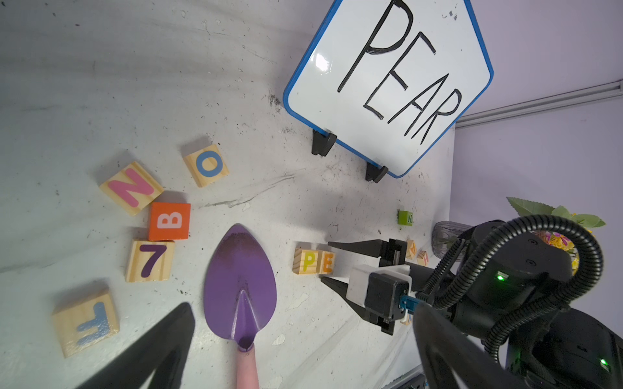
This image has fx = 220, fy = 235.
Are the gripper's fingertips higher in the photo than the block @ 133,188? No.
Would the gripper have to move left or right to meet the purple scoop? Left.
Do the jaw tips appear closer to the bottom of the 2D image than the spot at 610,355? No.
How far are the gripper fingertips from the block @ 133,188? About 16.3 centimeters.
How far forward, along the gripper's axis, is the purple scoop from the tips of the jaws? About 9.0 centimeters.
